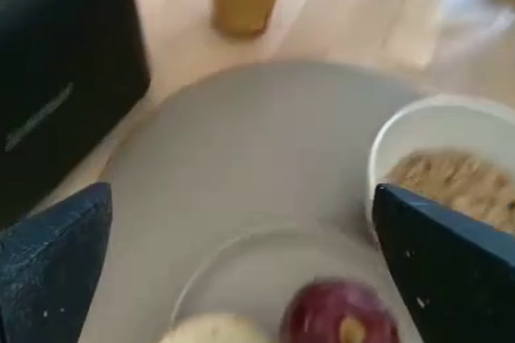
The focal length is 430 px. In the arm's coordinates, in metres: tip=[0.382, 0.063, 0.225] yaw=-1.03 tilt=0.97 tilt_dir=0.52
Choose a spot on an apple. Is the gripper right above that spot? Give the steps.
Apple: at (340, 326)
Where the gripper would land: (208, 336)
Offset right in the image ~ 0.069 m
Offset up in the image ~ -0.003 m
Image right, in the arm's axes = (cos(yaw), sin(yaw)) = (cos(-1.03), sin(-1.03)) = (0.515, -0.857)
Image up, in the arm's axes = (-sin(yaw), cos(yaw)) = (0.857, 0.515)
Move = offset right * image right + offset up * image up = 0.069 * (0.515, -0.857) + (-0.003) * (0.857, 0.515) = (0.033, -0.061) m
New position = tip + move = (0.382, 0.063) + (0.033, -0.061) = (0.415, 0.002) m
Length of the move = sqrt(0.033**2 + (-0.061)**2) = 0.069 m
Lined up (within 0.02 m)? 0.069 >= 0.02, so no
